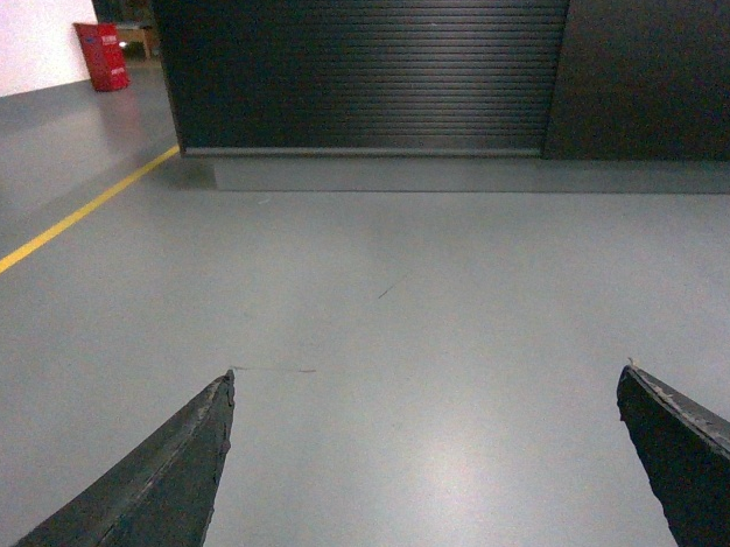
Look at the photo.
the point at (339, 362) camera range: 98.6cm
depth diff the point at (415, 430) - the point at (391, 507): 11.9cm
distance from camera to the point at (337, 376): 95.2cm
